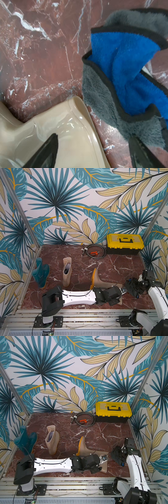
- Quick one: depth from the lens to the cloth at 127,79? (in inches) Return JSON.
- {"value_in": 5.3}
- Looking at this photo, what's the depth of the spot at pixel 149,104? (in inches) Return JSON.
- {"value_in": 5.0}
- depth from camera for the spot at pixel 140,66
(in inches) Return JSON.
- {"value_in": 4.6}
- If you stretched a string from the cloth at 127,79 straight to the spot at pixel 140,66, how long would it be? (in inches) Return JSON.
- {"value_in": 0.9}
